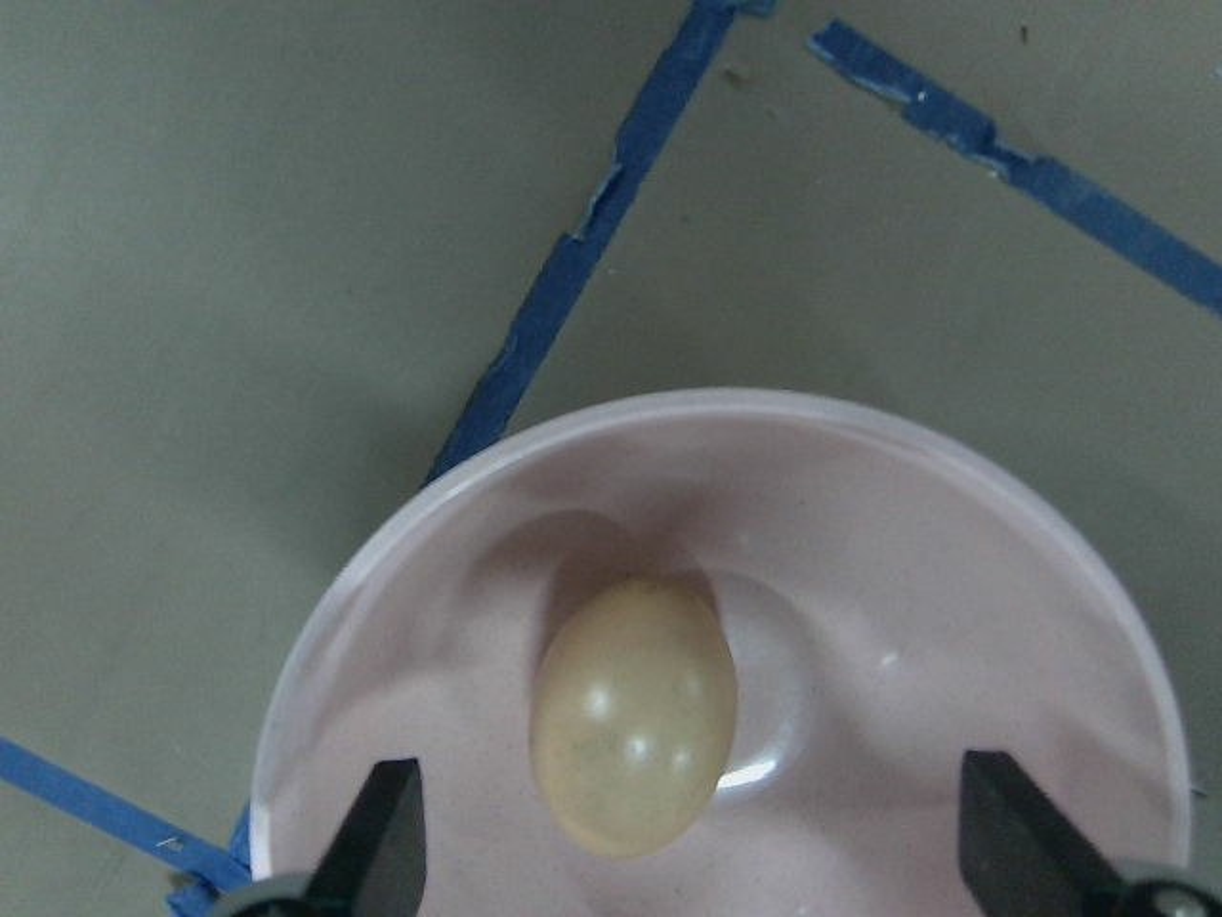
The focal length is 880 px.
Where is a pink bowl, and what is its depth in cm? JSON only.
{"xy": [913, 610], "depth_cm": 18.4}
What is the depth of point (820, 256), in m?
0.194
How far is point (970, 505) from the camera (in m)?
0.146
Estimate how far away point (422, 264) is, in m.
0.194
